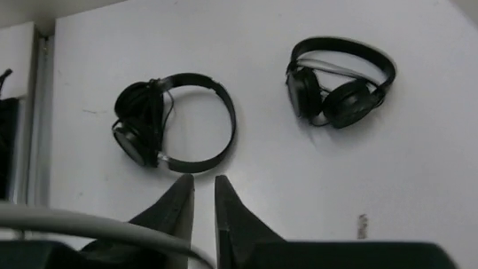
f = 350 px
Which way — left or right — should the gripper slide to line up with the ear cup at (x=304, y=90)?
right
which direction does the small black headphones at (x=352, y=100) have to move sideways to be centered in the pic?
left
